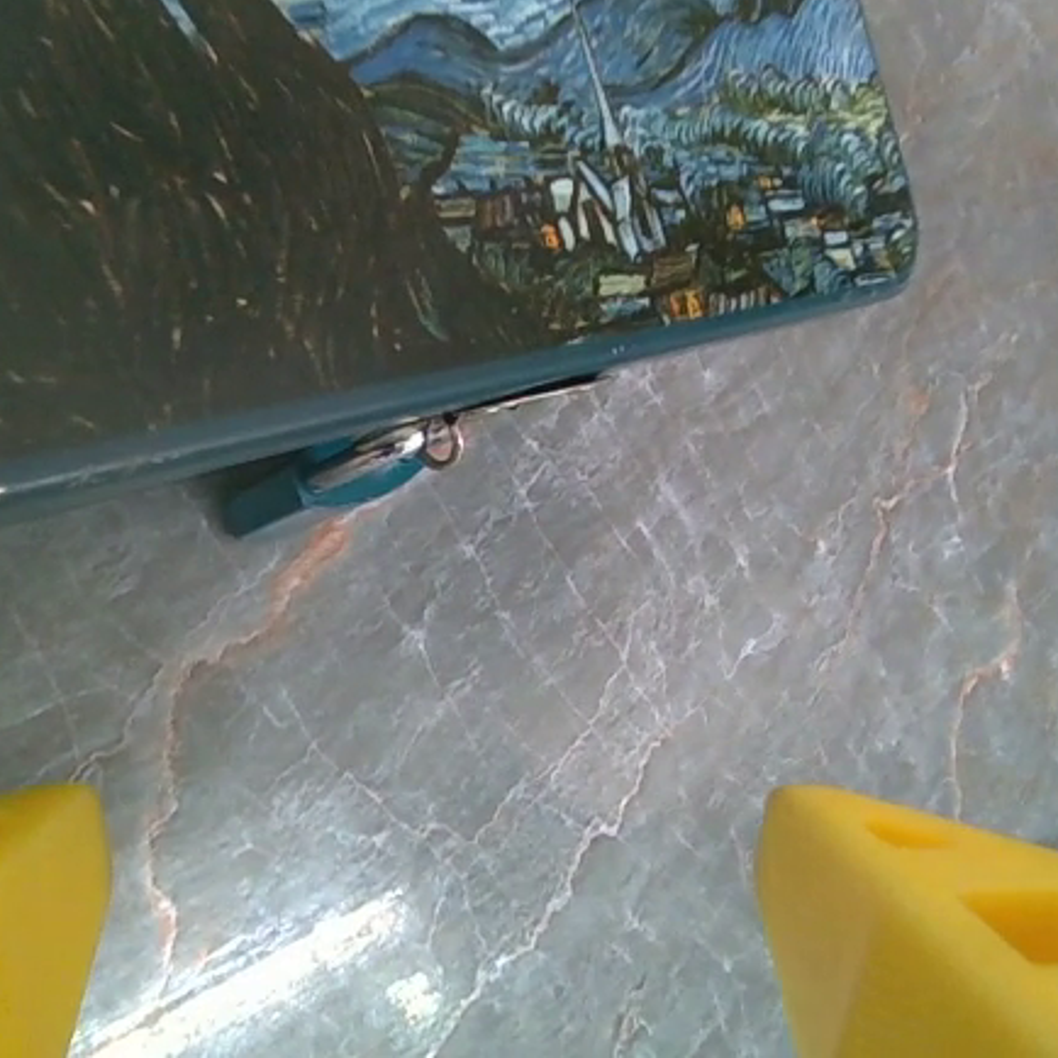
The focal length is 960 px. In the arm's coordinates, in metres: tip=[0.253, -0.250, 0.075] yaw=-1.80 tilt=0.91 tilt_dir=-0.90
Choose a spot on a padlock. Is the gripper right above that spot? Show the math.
Padlock: pixel (347, 476)
Going straight down, the gripper lands at: (168, 780)
Error right in the image ≈ 0.011 m
Error up in the image ≈ 0.043 m
Image right, in the arm's axes = (cos(yaw), sin(yaw)) = (cos(-1.80), sin(-1.80)) = (-0.227, -0.974)
Image up, in the arm's axes = (-sin(yaw), cos(yaw)) = (0.974, -0.227)
Move = error right × image right + error up × image up = 0.011 × (-0.227, -0.974) + 0.043 × (0.974, -0.227) = (0.039, -0.020) m
Goal = tip + move = (0.253, -0.250) + (0.039, -0.020) = (0.292, -0.270) m
Distance to move = √(0.039² + (-0.020)²) = 0.044 m
Lined up (within 0.02 m)? 0.044 ≥ 0.02, so no
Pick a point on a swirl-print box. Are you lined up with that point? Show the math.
Swirl-print box: pixel (264, 159)
Going straight down, the gripper lands at: (168, 780)
Error right in the image ≈ -0.025 m (as if seen from straight overhead; perspective puts the point's pixel right of the landing spot)
Error up in the image ≈ 0.059 m
Image right, in the arm's axes = (cos(yaw), sin(yaw)) = (cos(-1.80), sin(-1.80)) = (-0.227, -0.974)
Image up, in the arm's axes = (-sin(yaw), cos(yaw)) = (0.974, -0.227)
Move = error right × image right + error up × image up = -0.025 × (-0.227, -0.974) + 0.059 × (0.974, -0.227) = (0.063, 0.011) m
Goal = tip + move = (0.253, -0.250) + (0.063, 0.011) = (0.316, -0.239) m
Distance to move = √(0.063² + 0.011²) = 0.064 m
Lined up (within 0.02 m)? 0.064 ≥ 0.02, so no
